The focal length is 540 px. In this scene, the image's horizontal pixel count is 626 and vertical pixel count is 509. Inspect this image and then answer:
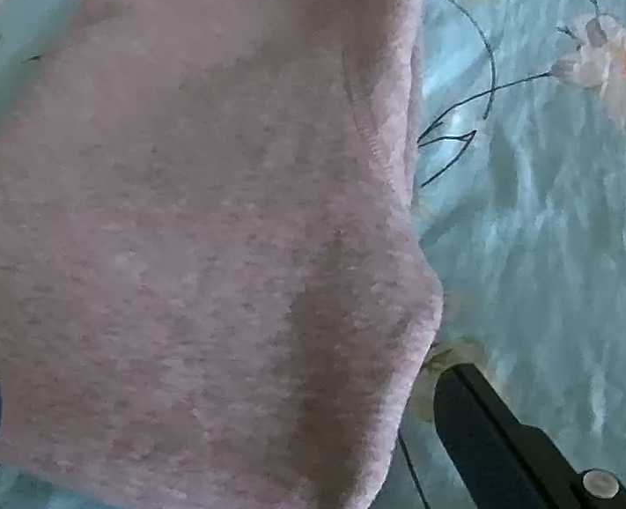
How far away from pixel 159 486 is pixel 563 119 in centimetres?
24.3

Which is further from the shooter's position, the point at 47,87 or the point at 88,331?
the point at 47,87

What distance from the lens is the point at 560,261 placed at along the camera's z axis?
201 millimetres

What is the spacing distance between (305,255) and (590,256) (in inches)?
4.56

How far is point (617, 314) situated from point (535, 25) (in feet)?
0.647

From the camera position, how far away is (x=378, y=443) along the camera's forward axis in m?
0.148

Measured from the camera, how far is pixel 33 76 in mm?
254

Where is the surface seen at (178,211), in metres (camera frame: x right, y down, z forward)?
(-0.052, -0.016, 0.205)

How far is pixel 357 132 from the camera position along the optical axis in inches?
7.91

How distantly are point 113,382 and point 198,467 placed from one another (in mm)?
43

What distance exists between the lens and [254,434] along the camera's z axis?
0.157 metres

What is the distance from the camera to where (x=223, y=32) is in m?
0.272

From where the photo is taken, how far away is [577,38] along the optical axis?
0.281 meters

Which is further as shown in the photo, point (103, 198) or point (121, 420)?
point (103, 198)

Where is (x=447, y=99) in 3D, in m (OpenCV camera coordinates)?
(0.073, -0.080, 0.274)

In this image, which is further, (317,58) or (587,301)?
(317,58)

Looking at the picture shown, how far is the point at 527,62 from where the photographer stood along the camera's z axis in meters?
0.280

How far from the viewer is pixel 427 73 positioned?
28.5cm

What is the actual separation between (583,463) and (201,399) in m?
0.125

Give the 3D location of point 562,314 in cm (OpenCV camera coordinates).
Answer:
(9.4, 2.3, 18.7)

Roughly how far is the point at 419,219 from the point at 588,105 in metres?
0.119
